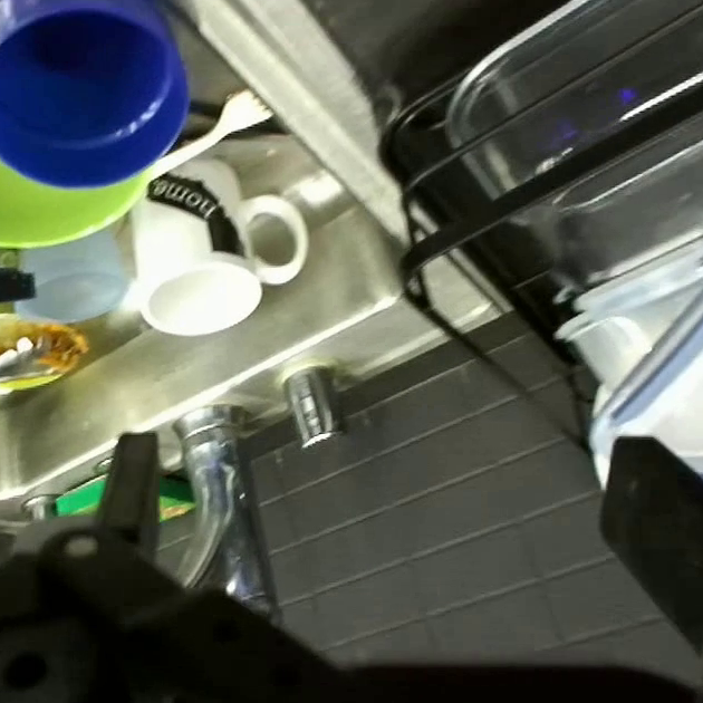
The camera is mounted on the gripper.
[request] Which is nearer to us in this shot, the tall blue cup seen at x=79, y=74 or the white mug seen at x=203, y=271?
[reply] The tall blue cup.
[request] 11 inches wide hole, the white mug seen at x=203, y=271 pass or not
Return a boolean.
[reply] True
